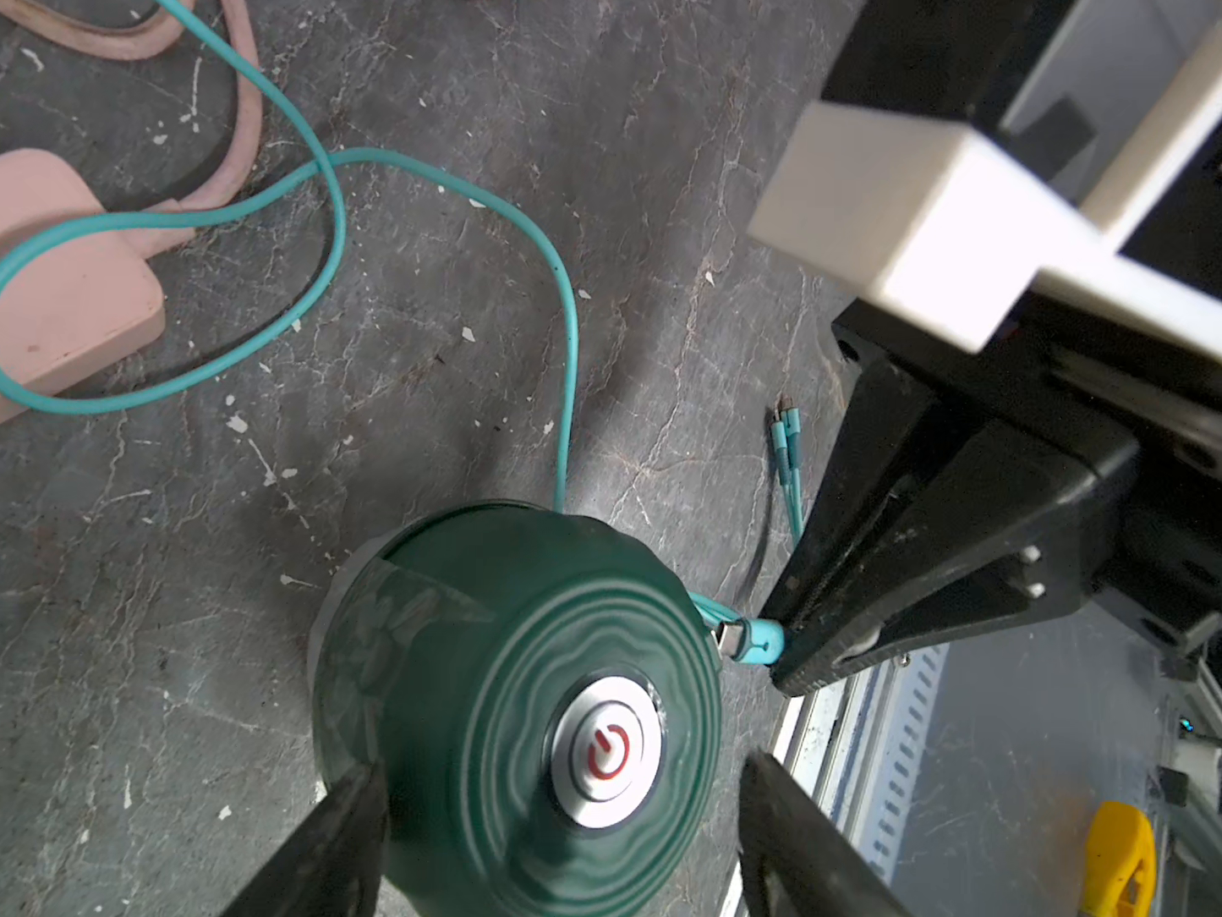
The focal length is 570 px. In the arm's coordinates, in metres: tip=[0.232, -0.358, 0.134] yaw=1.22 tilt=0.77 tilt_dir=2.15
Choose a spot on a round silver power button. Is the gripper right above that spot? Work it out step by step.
Round silver power button: pixel (605, 749)
Where the gripper would land: (552, 788)
Offset right in the picture: about 0.010 m
Offset up in the picture: about 0.004 m
Picture right, in the arm's axes = (cos(yaw), sin(yaw)) = (cos(1.22), sin(1.22)) = (0.344, 0.939)
Picture up, in the arm's axes = (-sin(yaw), cos(yaw)) = (-0.939, 0.344)
Move = offset right * picture right + offset up * picture up = 0.010 * (0.344, 0.939) + 0.004 * (-0.939, 0.344) = (0.000, 0.011) m
Goal = tip + move = (0.232, -0.358) + (0.000, 0.011) = (0.232, -0.347) m
Length of the move = sqrt(0.000^2 + 0.011^2) = 0.011 m
Lined up (within 0.02 m)? 0.011 < 0.02, so yes
